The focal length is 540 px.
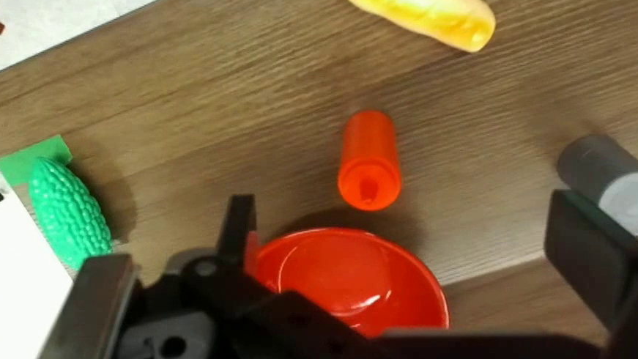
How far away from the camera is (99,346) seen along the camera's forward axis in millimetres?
90

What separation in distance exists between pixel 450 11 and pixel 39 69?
285 millimetres

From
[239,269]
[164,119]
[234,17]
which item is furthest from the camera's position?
[164,119]

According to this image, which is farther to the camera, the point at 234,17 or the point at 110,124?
the point at 110,124

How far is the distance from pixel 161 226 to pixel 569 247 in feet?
1.082

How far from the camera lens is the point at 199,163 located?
1.304 feet

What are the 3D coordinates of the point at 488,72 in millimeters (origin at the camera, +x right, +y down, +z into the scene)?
(113, -72, 358)

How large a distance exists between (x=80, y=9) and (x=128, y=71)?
85.5cm

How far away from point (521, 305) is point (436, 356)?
0.378 m

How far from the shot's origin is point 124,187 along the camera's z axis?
16.07 inches

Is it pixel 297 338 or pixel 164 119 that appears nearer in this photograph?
pixel 297 338

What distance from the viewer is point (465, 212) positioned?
1.320ft

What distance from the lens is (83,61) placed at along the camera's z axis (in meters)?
0.372

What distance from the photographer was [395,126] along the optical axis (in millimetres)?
377

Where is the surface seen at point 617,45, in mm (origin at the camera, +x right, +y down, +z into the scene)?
(192, -87, 346)

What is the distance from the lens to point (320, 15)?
350 mm

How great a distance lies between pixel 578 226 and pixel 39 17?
1216 millimetres

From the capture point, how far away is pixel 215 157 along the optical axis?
1.294 feet

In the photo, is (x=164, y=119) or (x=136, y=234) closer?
(x=164, y=119)

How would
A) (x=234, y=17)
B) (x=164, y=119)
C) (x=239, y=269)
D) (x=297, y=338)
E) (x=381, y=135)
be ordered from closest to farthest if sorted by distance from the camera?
(x=297, y=338)
(x=239, y=269)
(x=381, y=135)
(x=234, y=17)
(x=164, y=119)

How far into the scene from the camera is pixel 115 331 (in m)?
0.095

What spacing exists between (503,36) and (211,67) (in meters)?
0.196

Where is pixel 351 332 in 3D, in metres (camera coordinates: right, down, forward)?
(0.005, 0.025, 0.090)
